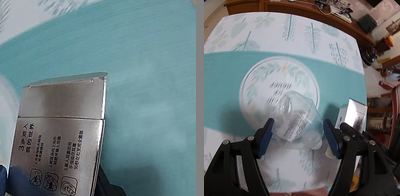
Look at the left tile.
Query: How far would I have to move to get from the point at column 60, row 45 to the silver printed carton at column 57, row 158 in a straight line (cm)? Format: JSON
Result: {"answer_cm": 12.0}
Query: From this vantage point, how far off is the silver printed carton at column 57, row 158 (cm)? Format: JSON
Result: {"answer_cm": 9.7}
Query: How far back from the lens is the point at column 58, row 74 (cm)? Format: JSON
Result: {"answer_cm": 17.6}
Query: What depth would a depth sensor at the camera report for the point at column 120, row 128 (cm)? Format: JSON
Result: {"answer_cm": 15.7}
